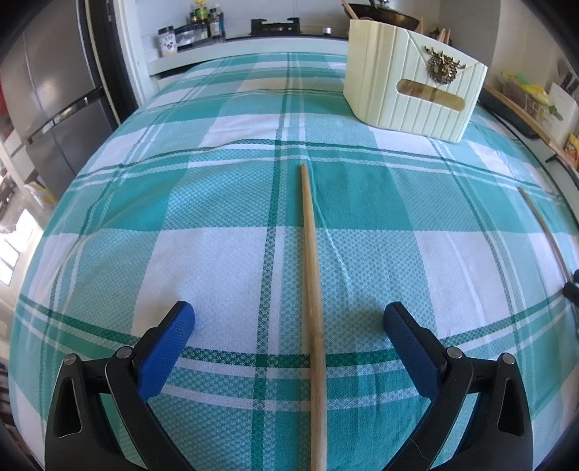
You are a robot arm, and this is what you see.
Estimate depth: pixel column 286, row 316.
4.2 inches
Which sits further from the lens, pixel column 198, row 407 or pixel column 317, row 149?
Pixel column 317, row 149
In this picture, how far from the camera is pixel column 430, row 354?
2.4 inches
